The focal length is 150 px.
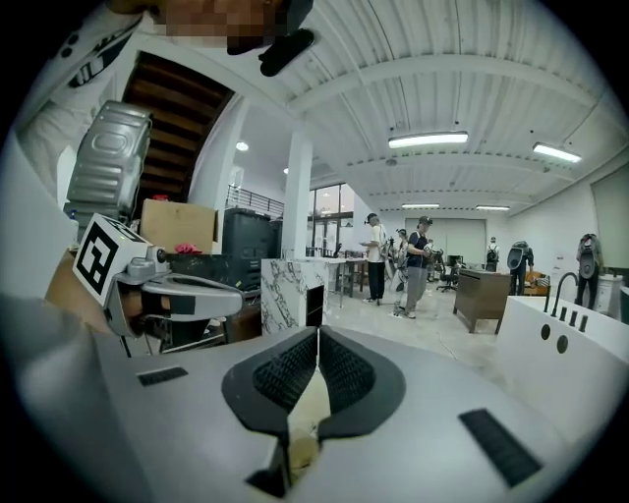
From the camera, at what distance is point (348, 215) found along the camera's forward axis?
194.68 inches

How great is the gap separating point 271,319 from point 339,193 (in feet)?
16.303

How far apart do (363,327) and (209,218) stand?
6.589 feet

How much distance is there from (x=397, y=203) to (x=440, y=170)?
2.063m

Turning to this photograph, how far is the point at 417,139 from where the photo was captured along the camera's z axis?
1.621 meters

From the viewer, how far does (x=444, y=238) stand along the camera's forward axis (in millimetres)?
4315

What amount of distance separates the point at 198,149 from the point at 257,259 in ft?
6.349

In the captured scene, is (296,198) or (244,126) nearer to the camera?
(296,198)

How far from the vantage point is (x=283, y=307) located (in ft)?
3.836

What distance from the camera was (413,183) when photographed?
3483 millimetres

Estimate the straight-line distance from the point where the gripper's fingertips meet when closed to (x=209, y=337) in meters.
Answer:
0.954

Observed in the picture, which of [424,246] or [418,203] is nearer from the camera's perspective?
[424,246]

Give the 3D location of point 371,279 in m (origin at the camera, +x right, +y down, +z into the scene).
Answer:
(0.960, 0.461, 2.598)

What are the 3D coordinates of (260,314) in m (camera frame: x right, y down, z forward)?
(-0.603, 0.638, 1.439)

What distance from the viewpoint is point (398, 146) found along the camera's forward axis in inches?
73.05

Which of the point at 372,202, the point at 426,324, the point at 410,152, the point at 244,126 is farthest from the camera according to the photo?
the point at 372,202

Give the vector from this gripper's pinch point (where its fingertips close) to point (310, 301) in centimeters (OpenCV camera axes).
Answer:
(-6.2, 33.9, 109.7)

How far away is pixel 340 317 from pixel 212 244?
1.807 metres

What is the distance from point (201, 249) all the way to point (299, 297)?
34.13 inches

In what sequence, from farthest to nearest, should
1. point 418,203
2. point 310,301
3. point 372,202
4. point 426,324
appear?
point 372,202, point 418,203, point 426,324, point 310,301

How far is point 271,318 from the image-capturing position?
1247mm

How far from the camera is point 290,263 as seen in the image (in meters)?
1.129

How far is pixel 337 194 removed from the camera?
5.169m

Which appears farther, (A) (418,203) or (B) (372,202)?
(B) (372,202)

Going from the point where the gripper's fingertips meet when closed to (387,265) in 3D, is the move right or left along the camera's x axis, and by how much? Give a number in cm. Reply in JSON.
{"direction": "right", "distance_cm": 124.5}

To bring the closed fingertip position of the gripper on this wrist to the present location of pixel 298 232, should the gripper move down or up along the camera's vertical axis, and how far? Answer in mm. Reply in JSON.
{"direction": "up", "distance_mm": 326}

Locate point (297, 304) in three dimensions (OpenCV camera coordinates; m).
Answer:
(-0.161, 0.382, 1.097)
